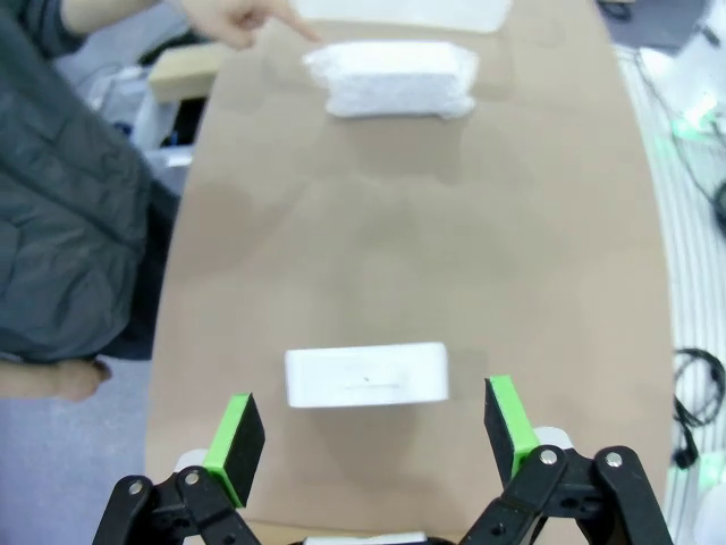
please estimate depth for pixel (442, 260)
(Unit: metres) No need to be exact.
0.42

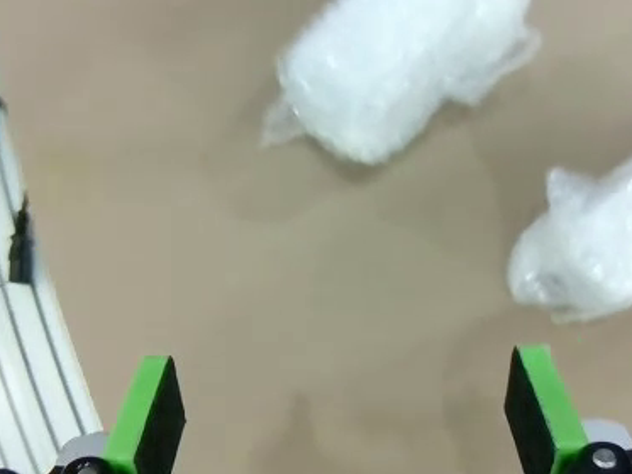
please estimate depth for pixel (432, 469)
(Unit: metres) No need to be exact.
0.34

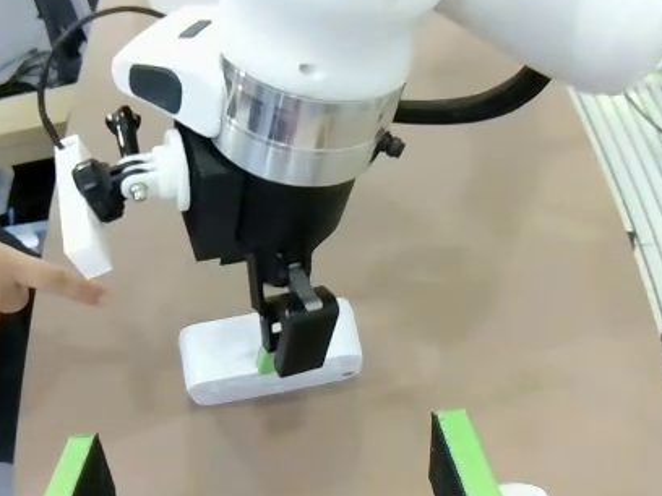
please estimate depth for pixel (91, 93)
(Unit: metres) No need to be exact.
0.66

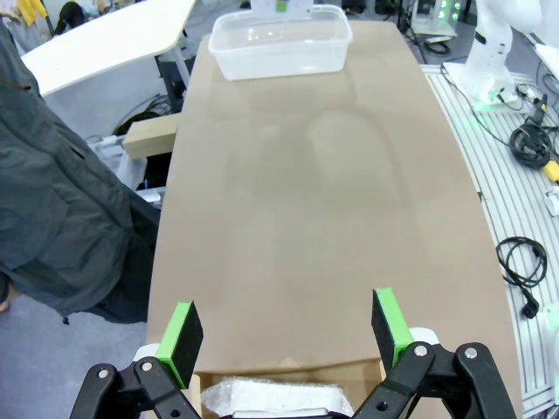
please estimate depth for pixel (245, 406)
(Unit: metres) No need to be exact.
0.33

